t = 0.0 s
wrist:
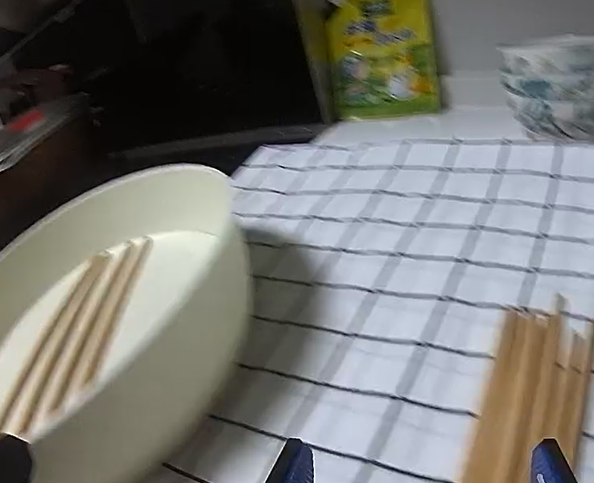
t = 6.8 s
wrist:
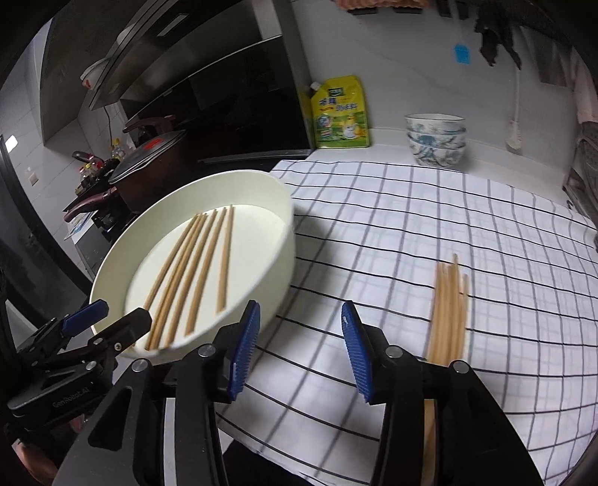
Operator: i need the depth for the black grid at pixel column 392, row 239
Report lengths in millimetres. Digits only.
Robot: 266
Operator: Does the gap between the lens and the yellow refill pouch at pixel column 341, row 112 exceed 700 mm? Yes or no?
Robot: No.
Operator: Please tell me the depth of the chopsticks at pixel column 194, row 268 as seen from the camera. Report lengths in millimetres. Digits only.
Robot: 270
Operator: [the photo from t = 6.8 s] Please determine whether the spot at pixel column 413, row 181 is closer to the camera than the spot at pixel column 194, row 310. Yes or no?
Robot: No.
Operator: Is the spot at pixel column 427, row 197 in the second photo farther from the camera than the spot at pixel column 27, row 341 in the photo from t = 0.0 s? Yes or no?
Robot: No.
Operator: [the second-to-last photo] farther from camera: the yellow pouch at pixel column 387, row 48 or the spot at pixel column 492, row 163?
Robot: yellow pouch at pixel column 387, row 48
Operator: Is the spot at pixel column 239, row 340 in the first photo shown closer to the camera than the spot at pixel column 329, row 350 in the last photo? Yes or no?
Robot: No.
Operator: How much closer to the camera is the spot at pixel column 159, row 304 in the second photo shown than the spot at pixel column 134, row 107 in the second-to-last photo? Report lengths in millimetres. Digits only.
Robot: 520
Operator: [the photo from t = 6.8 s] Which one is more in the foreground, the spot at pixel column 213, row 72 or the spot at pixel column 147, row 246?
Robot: spot at pixel column 147, row 246
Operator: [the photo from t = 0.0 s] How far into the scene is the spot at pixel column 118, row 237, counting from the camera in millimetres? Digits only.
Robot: 439
